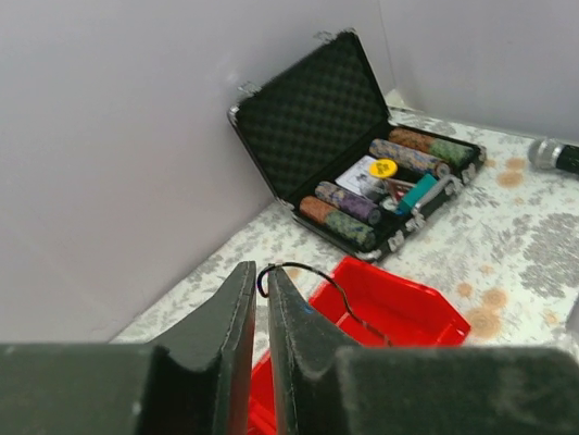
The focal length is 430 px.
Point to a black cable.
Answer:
(324, 275)

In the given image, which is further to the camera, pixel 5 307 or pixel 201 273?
pixel 201 273

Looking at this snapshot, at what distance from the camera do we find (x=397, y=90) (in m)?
1.04

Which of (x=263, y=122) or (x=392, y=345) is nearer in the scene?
(x=392, y=345)

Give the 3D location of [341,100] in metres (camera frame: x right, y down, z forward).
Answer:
(0.100, -0.226, 0.834)

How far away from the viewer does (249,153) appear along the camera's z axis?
0.77 meters

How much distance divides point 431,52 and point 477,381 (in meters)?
0.96

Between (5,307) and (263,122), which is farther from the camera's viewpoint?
(263,122)

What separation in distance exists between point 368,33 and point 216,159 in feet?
1.43

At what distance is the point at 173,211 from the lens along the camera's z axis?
754mm

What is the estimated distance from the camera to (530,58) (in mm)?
734

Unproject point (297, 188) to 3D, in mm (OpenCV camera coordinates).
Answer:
(14, -55, 819)

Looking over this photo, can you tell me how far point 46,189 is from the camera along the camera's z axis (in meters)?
0.60

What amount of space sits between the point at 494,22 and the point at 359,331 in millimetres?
568

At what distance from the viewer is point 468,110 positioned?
90.1cm

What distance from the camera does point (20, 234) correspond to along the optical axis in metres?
0.60

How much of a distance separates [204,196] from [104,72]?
0.28m

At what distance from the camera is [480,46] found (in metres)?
0.79
